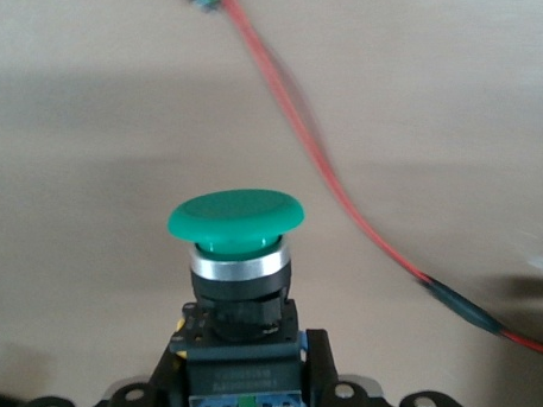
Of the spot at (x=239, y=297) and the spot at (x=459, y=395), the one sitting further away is the spot at (x=459, y=395).
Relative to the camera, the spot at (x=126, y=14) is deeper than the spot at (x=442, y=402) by 12.0 cm.
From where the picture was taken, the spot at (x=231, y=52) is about 23.4 cm away.
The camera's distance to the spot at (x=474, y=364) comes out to 28.8 cm.
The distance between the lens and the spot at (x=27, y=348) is 29.7 cm.
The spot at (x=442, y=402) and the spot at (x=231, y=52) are 18.6 cm apart.
